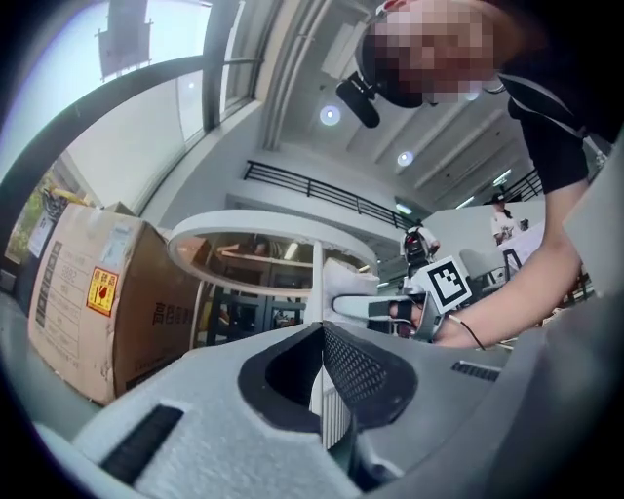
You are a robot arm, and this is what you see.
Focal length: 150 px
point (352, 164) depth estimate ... 4.82 m
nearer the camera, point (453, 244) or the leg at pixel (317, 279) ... The leg at pixel (317, 279)
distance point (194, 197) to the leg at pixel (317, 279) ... 2.02 m
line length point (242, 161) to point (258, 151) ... 1.08 m
